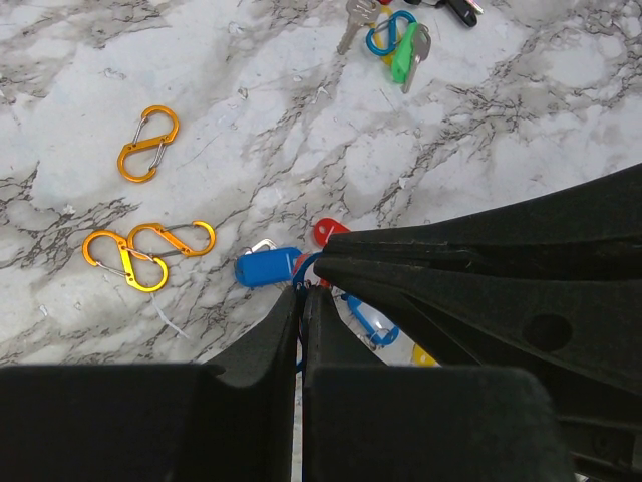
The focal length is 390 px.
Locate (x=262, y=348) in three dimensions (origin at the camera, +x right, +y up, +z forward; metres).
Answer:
(-0.014, -0.022, 0.086)

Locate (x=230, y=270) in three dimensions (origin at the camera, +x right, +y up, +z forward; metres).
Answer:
(-0.062, -0.016, 0.257)

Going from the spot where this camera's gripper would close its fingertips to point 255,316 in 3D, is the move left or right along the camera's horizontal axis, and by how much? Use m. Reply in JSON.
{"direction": "left", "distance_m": 0.039}

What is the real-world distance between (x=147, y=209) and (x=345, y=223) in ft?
0.433

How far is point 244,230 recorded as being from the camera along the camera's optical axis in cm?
26.2

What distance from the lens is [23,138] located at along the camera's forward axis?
0.224 meters

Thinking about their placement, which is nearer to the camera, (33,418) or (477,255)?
(33,418)

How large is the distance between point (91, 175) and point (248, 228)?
3.87 inches

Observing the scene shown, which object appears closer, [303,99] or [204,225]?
[204,225]

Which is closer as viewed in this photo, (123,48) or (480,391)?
(480,391)

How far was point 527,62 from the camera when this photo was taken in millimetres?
354

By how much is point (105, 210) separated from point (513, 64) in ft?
1.151

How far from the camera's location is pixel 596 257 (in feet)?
0.264

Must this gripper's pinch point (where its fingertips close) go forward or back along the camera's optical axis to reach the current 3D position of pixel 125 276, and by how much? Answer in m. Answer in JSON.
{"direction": "forward", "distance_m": 0.083}

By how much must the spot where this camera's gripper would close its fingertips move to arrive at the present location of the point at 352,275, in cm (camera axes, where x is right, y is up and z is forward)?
(1.6, 0.9, -2.4)

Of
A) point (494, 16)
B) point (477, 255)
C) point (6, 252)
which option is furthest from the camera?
point (494, 16)

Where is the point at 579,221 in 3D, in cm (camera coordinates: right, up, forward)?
(5.5, 0.5, 8.4)

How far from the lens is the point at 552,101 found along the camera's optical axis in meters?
0.361

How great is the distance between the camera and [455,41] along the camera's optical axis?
1.081ft

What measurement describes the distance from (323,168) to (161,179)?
10.9cm

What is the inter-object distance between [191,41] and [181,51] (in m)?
0.010

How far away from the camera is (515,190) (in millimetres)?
340

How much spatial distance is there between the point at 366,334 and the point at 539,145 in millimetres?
235

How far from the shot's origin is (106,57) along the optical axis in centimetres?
24.1

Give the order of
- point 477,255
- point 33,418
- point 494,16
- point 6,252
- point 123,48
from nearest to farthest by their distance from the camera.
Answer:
1. point 33,418
2. point 477,255
3. point 6,252
4. point 123,48
5. point 494,16

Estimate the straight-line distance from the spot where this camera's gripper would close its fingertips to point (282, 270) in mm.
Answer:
116

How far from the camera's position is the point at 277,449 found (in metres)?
0.064
